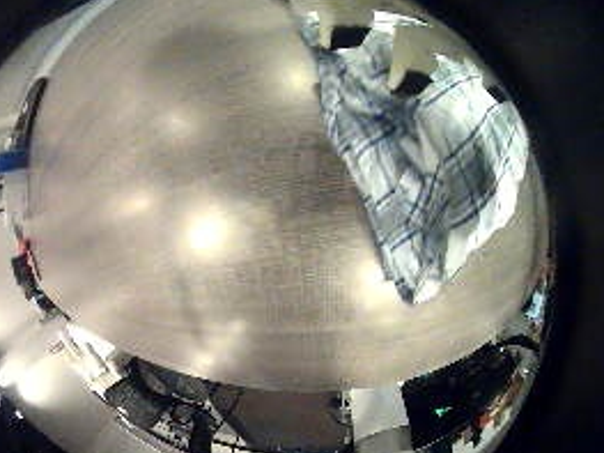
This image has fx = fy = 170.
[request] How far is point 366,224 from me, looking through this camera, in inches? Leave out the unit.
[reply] 4.7
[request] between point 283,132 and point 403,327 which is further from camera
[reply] point 403,327
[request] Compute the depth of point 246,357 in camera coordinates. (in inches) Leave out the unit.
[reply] 5.4
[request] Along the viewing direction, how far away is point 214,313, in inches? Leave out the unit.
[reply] 5.1
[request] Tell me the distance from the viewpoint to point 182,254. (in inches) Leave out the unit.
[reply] 4.7
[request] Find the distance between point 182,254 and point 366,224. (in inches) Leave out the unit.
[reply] 5.7
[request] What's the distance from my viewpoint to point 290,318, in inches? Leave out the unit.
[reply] 5.1
